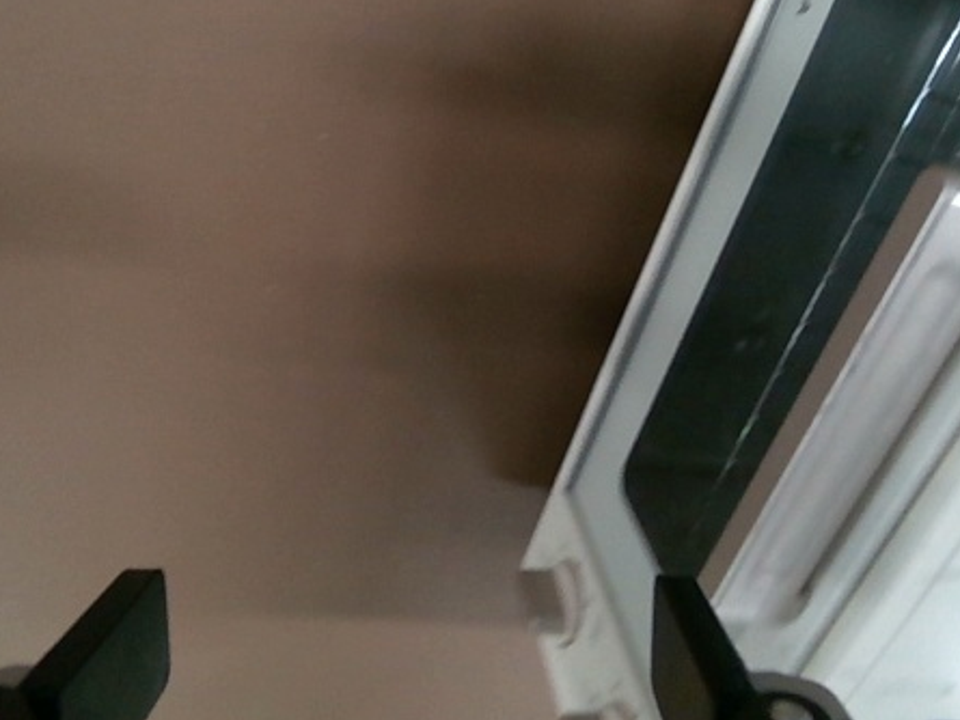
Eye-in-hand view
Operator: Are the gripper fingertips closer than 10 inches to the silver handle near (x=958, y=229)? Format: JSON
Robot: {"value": true}
